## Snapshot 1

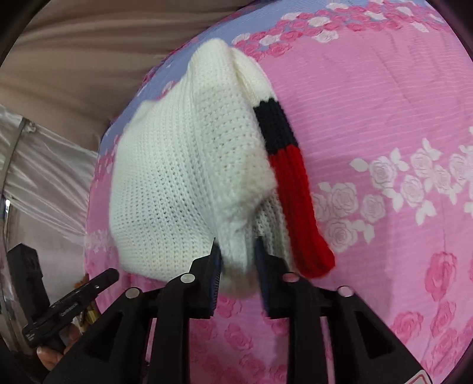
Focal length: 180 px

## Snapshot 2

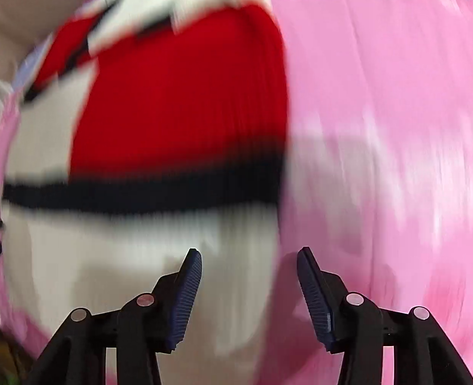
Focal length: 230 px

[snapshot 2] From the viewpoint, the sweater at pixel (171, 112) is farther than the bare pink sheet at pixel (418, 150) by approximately 5.2 cm.
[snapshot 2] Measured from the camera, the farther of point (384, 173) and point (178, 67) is point (178, 67).
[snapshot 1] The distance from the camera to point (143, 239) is 15.5 cm.
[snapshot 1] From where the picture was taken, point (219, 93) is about 12.1 cm away.
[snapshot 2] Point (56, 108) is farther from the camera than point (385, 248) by 12.9 cm.
